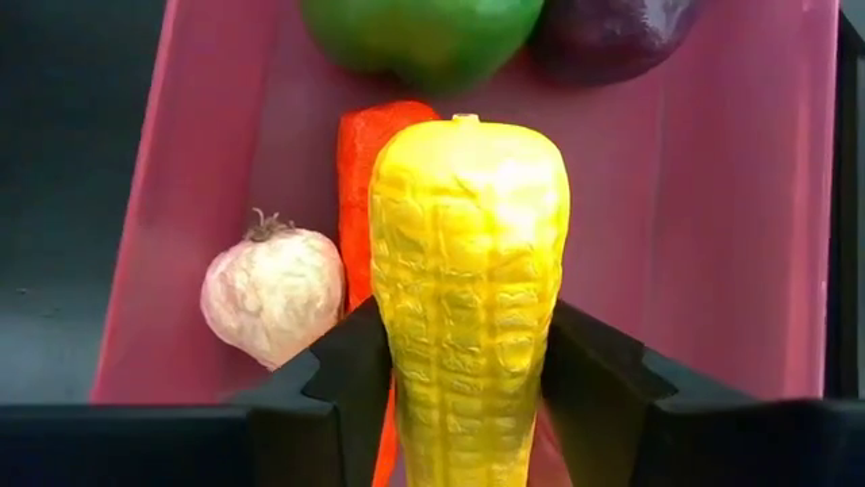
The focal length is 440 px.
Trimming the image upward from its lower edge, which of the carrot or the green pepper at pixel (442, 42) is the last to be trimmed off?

the green pepper

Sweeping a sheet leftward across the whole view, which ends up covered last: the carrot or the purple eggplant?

the carrot

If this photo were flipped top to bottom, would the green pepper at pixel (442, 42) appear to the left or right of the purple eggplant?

left

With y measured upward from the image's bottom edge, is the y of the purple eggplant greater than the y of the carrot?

yes

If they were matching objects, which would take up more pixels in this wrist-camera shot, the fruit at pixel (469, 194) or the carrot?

the fruit

